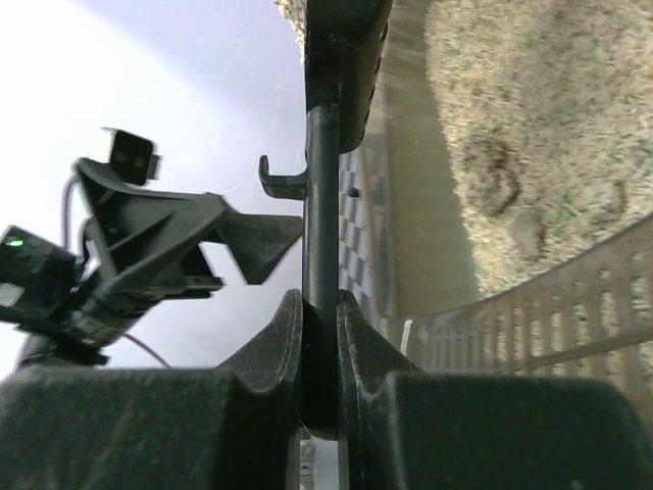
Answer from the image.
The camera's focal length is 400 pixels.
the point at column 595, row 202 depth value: 186mm
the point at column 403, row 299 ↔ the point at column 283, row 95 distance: 632mm
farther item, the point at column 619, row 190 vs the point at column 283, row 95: The point at column 283, row 95
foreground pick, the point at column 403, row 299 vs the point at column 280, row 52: The point at column 403, row 299
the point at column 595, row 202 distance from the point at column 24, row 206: 859mm
